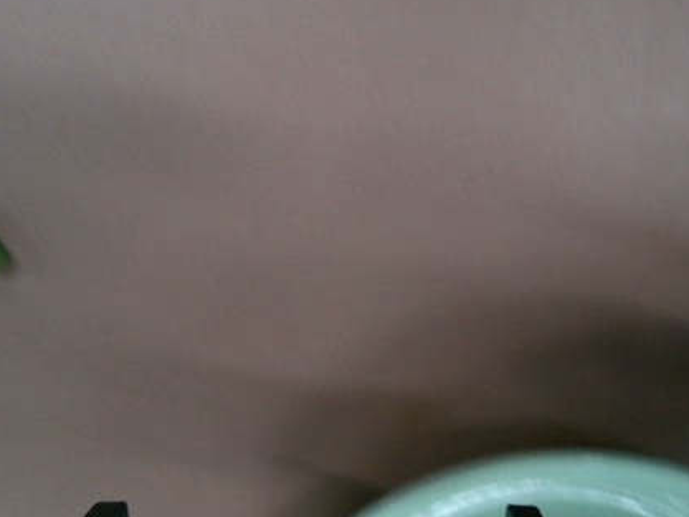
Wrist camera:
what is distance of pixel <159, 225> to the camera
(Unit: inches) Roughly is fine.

It's about 8 inches away.

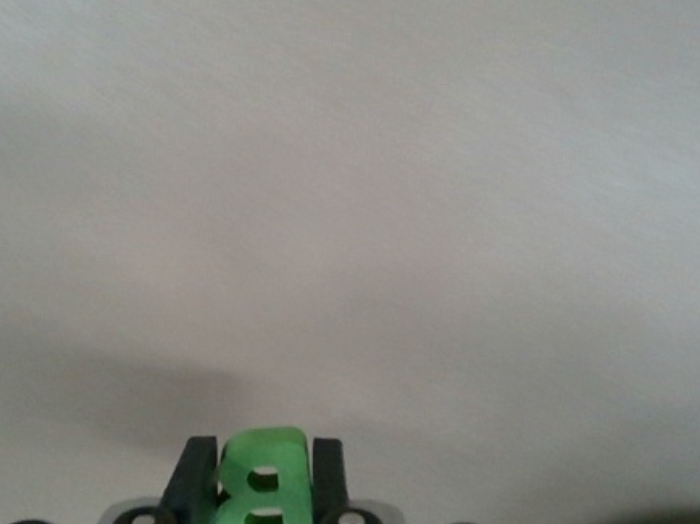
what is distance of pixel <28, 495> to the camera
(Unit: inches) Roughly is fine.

It's about 8 inches away.

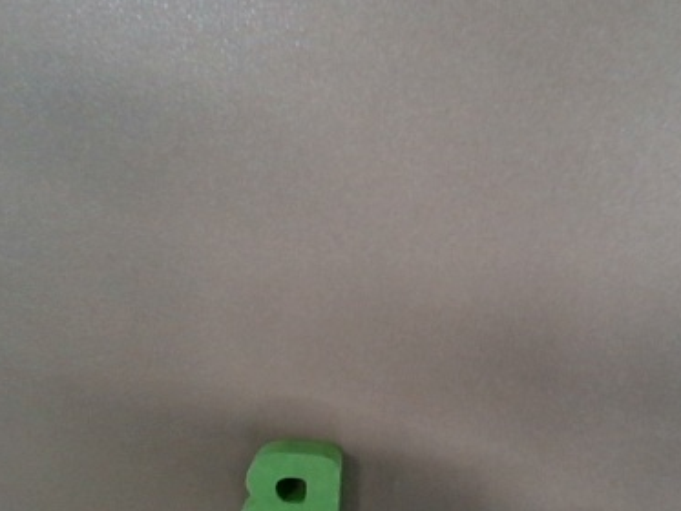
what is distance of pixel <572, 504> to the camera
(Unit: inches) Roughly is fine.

It's about 7 inches away.

